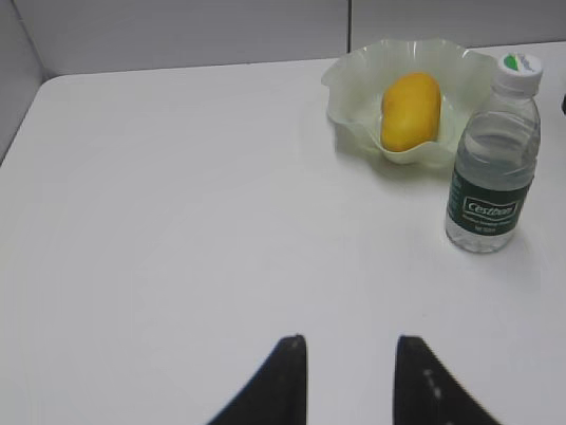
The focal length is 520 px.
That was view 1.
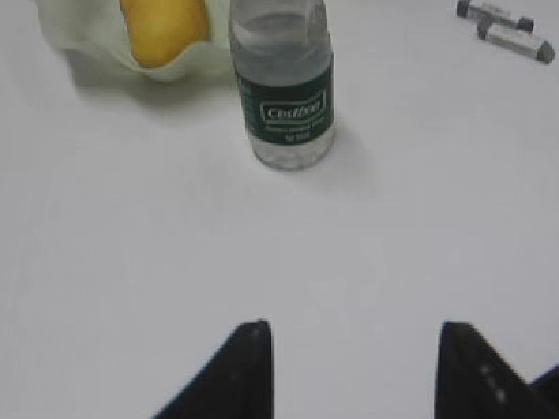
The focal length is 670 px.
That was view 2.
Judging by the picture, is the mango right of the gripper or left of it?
Left
